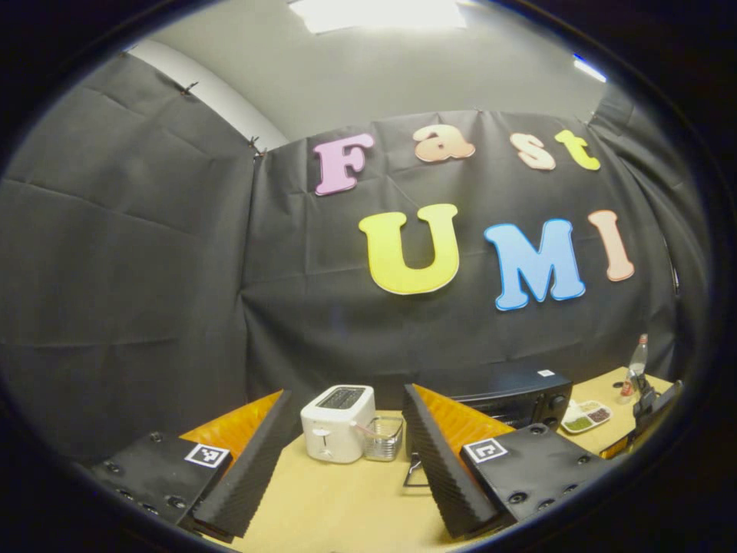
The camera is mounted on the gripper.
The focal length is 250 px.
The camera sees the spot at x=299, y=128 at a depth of 248.0 centimetres.
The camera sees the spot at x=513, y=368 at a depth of 65.7 centimetres.
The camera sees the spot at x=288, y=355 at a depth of 85.6 centimetres.
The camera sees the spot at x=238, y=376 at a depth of 76.3 centimetres.
